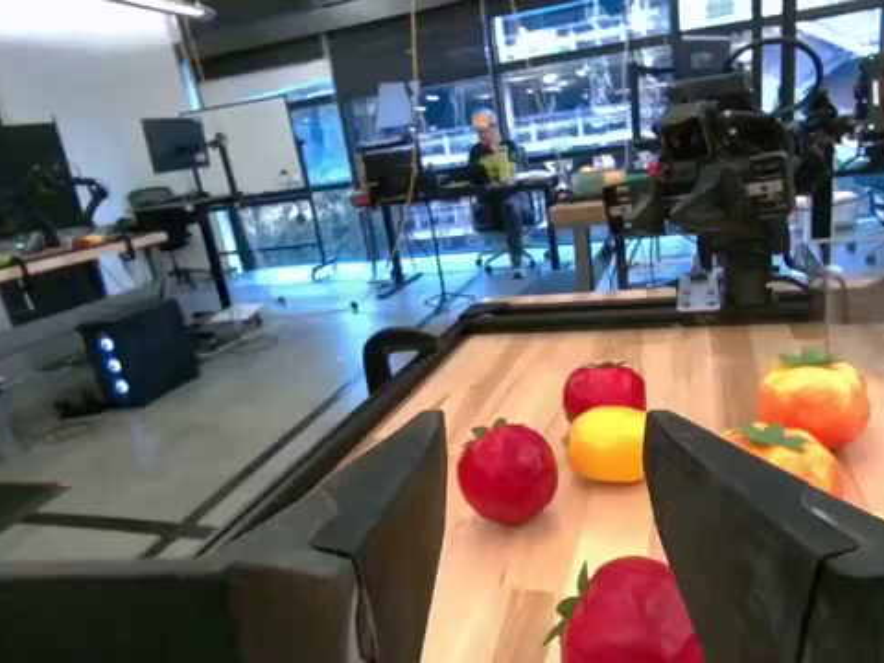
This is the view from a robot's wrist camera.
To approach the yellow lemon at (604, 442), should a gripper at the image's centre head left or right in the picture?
right

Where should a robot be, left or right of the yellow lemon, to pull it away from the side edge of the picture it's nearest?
left

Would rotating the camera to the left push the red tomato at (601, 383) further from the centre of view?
yes

